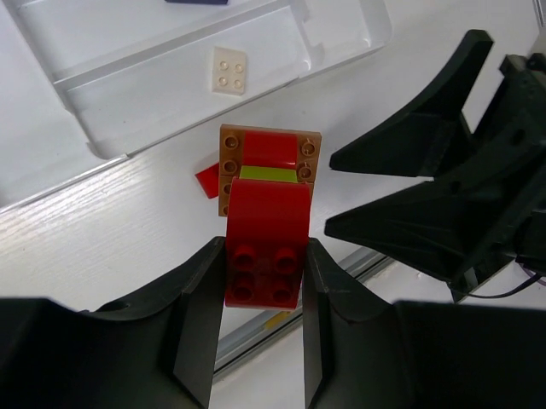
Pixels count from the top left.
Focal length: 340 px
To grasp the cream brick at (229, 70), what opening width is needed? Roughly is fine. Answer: 3 centimeters
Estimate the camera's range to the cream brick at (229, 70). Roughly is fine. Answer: 36 centimeters
